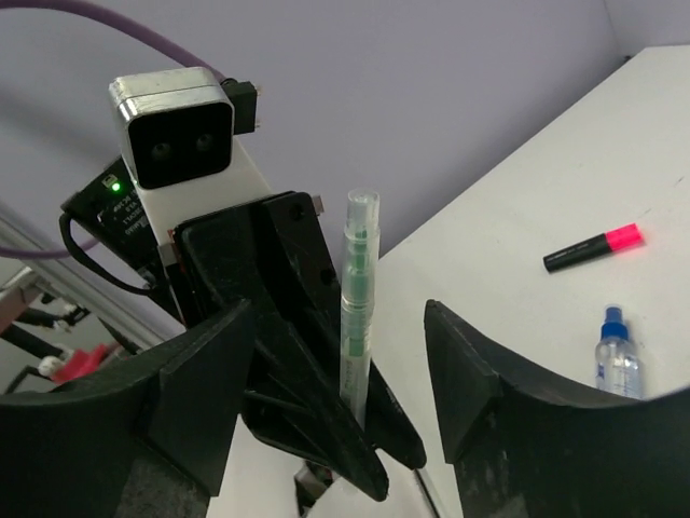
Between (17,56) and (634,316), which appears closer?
(634,316)

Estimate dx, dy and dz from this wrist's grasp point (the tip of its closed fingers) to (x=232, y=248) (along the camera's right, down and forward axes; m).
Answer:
(-0.044, -0.022, 0.024)

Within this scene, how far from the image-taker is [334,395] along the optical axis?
15.6 centimetres

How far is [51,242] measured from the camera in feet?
2.10

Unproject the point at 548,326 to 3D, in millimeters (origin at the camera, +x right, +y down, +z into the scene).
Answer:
(211, 77, 459)

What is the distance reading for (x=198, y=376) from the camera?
9.8cm

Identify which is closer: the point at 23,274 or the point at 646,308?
the point at 646,308

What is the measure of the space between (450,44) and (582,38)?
0.27 m

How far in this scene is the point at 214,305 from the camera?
0.557ft

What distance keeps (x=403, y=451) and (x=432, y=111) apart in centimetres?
67.9

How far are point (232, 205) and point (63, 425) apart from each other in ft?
0.48

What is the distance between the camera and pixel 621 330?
0.39m

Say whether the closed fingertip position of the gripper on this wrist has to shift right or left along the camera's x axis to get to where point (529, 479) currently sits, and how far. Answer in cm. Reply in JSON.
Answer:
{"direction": "right", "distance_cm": 3.2}

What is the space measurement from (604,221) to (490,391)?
0.53 metres

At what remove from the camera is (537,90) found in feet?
2.55

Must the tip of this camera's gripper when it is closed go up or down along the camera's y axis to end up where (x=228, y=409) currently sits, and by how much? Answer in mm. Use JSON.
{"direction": "down", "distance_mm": 24}

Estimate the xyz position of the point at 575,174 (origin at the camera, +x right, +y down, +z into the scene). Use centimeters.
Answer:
(32.2, -11.9, 61.4)

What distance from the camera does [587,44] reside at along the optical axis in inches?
30.28

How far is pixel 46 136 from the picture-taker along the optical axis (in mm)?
590

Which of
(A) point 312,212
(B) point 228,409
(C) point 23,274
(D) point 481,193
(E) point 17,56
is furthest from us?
(C) point 23,274

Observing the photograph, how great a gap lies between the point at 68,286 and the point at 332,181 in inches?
18.32

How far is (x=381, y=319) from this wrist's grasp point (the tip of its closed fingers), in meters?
0.51

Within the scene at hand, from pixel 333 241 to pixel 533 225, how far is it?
1.131 ft

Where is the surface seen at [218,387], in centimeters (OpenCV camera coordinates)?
(-3.6, 3.5, 11.1)

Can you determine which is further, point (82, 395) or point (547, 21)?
point (547, 21)

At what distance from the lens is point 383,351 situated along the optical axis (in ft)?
1.94

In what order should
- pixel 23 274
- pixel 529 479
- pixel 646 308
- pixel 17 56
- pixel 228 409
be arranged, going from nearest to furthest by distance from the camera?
pixel 529 479, pixel 228 409, pixel 646 308, pixel 17 56, pixel 23 274
